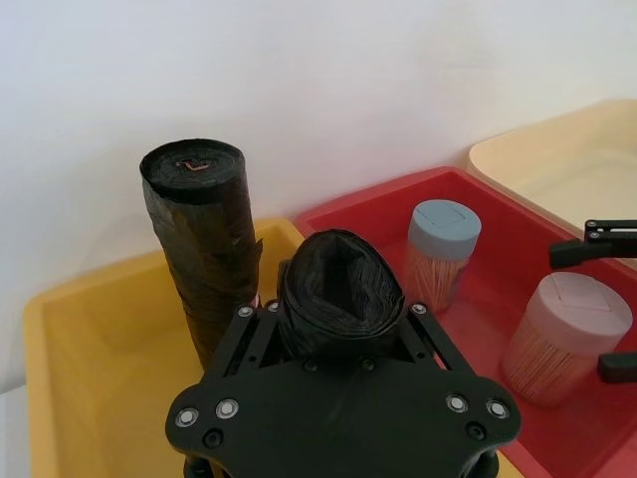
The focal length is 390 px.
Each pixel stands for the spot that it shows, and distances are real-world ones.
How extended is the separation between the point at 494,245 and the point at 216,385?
1.048 ft

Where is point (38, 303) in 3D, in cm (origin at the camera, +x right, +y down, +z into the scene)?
(-17.3, 3.9, 24.0)

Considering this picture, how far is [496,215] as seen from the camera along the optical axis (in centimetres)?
35.8

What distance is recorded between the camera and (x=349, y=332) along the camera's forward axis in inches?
4.98

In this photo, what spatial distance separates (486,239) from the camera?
0.375 meters

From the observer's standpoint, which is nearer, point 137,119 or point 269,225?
point 137,119

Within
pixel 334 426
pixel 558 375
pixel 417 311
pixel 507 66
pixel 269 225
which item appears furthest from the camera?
pixel 507 66

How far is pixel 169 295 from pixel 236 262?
0.118 meters

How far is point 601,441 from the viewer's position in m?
0.255

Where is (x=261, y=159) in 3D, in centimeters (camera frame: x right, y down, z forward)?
(-4.1, -5.8, 28.3)

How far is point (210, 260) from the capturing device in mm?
185

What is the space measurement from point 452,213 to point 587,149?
0.408 m

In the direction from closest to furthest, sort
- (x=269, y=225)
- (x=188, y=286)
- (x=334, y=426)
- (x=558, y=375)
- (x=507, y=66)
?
(x=334, y=426)
(x=188, y=286)
(x=558, y=375)
(x=269, y=225)
(x=507, y=66)

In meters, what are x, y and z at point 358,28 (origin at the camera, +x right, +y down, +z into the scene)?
(0.028, -0.143, 0.263)

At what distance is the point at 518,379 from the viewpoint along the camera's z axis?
0.271 m

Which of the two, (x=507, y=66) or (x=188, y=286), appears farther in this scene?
(x=507, y=66)

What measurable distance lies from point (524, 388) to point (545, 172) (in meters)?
0.369

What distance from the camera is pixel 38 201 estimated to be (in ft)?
0.719

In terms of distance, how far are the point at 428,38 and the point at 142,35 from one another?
8.40 inches

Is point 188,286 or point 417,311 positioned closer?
point 417,311

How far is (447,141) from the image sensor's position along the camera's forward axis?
1.288ft

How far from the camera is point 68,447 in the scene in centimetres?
19.3

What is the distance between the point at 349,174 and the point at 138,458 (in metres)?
0.255
